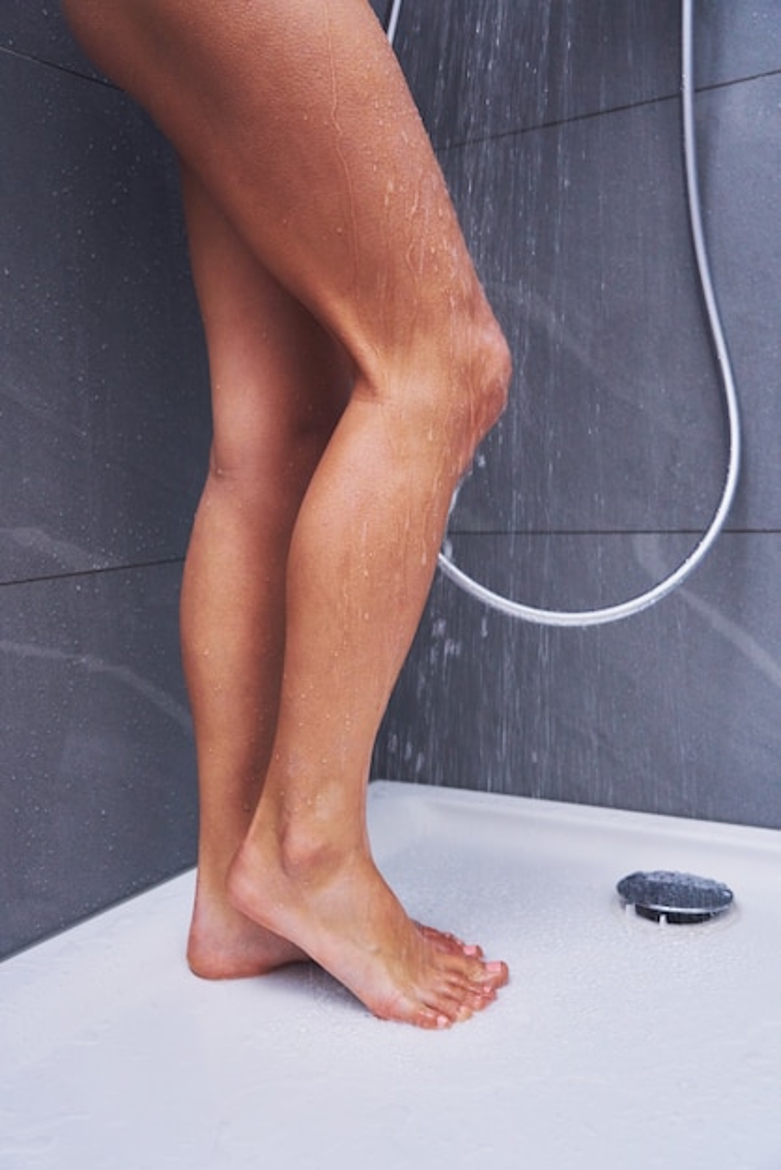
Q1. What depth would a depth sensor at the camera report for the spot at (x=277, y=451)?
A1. Around 5.5 ft

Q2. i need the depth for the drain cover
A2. Around 6.0 ft

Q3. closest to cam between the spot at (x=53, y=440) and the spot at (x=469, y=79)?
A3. The spot at (x=53, y=440)

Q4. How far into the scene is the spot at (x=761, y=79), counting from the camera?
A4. Around 6.6 ft

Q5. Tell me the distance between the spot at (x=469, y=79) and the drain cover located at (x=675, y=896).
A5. Around 3.3 ft

